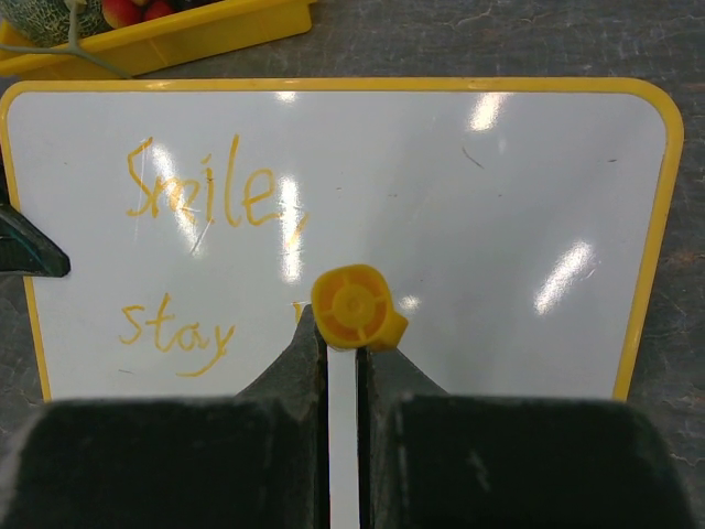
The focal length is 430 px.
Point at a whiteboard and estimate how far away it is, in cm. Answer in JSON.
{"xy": [502, 201], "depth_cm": 18.9}
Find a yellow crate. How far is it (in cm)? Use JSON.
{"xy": [224, 27], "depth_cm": 46.1}
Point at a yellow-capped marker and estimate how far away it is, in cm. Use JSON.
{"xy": [356, 316], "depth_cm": 9.2}
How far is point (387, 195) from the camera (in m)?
0.202
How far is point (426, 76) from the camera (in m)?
0.432
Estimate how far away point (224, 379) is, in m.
0.252
